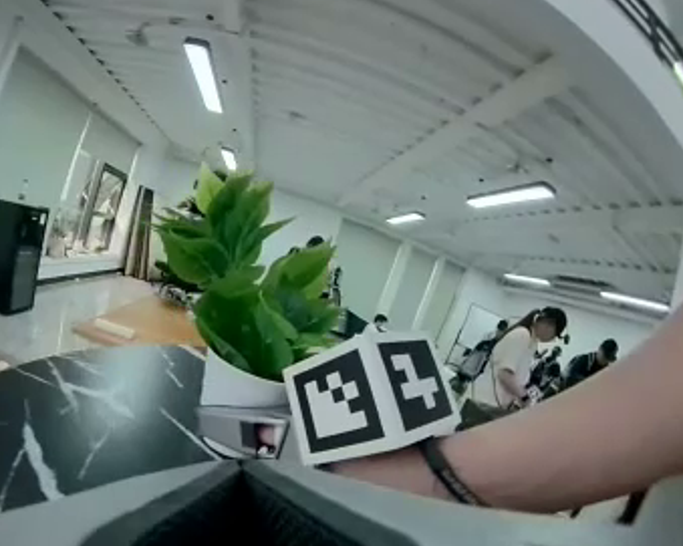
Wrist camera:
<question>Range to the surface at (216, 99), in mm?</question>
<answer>2664 mm.</answer>
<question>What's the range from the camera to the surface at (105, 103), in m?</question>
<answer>About 3.048 m from the camera.</answer>
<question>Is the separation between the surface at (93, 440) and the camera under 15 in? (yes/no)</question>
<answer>yes</answer>
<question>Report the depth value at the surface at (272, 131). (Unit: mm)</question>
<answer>4110 mm.</answer>
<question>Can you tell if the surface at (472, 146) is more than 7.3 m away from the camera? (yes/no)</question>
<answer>no</answer>
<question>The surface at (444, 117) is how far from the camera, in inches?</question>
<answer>The camera is 108.9 in from the surface at (444, 117).</answer>
